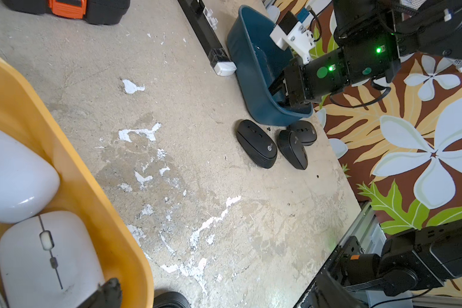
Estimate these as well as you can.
How wide does the hand have to open to take the black mice located at (257, 142)? Answer in a sentence.

I'd estimate 5 cm.

Measure longest side of the black mice located at (257, 142). Answer in a sentence.

It comes to about 9 cm.

Depth of the white mice located at (51, 273) from the viewer? Tell me briefly.

Approximately 15 cm.

Need the closer of the dark teal plastic tub and the black mice located at (257, 142) to the camera. Answer in a sentence.

The black mice is in front.

Using depth, how far is the black mice located at (257, 142) from the yellow bin located at (4, 101)? Tell me briefly.

roughly 31 cm

